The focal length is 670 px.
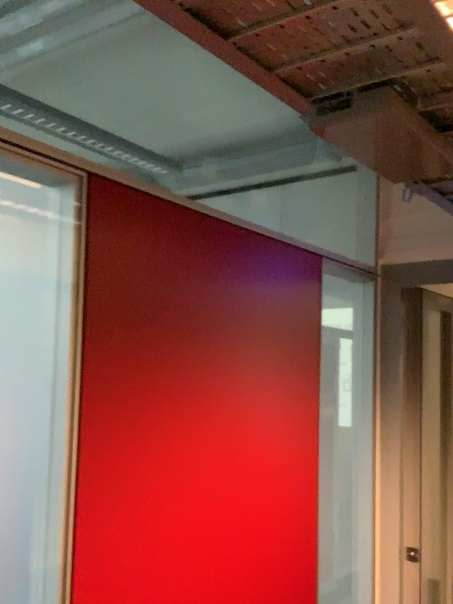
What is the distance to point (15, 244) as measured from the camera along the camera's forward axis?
1370mm

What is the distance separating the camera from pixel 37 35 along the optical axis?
3.27 m

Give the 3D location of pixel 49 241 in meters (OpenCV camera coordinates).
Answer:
(-0.38, -0.13, 1.44)

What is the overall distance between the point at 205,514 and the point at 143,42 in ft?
8.02

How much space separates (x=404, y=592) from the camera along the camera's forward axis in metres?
2.52

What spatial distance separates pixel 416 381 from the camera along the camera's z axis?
8.79 feet

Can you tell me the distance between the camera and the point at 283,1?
1105mm

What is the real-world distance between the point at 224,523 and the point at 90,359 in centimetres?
65

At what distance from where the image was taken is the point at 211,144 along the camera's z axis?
364 centimetres

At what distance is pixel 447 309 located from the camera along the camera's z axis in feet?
9.60

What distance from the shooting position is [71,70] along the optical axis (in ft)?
12.0

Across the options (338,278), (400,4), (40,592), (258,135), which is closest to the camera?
(400,4)

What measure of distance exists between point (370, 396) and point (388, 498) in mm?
400

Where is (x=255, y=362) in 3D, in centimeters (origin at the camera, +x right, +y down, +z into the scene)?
(8, 17, 189)

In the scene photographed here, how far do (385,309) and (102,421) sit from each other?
1.57 metres

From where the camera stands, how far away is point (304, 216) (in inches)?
108

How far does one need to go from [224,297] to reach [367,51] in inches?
29.2

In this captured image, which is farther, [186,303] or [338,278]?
[338,278]

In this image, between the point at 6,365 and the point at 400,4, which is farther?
the point at 6,365

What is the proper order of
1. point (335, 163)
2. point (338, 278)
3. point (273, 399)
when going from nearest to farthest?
point (273, 399) → point (338, 278) → point (335, 163)

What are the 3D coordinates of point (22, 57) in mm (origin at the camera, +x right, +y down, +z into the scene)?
(-1067, -1273, 3533)

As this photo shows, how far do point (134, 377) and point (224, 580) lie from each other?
0.64 metres

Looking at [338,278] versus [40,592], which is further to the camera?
[338,278]
